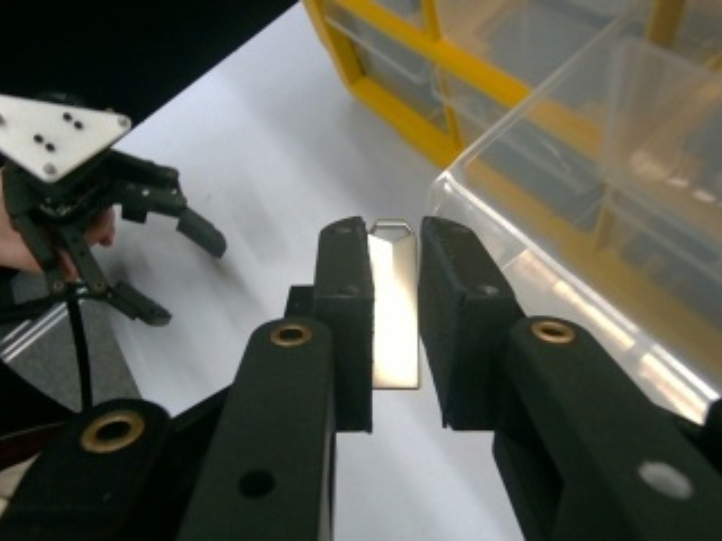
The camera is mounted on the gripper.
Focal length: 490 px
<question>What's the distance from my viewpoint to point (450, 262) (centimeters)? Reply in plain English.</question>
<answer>In this image, the depth of point (450, 262) is roughly 9.1cm.</answer>
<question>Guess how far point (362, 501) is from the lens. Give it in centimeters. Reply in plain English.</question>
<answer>The camera is separated from point (362, 501) by 29.3cm.</answer>
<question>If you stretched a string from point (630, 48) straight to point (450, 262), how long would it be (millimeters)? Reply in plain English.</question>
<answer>The distance of point (630, 48) from point (450, 262) is about 119mm.</answer>
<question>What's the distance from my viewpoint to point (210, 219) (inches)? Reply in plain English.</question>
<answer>The camera is separated from point (210, 219) by 17.0in.</answer>
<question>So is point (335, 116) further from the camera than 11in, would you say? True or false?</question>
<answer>True.</answer>
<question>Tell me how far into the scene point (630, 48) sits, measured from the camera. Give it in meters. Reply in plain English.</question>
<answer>The camera is separated from point (630, 48) by 0.157m.</answer>
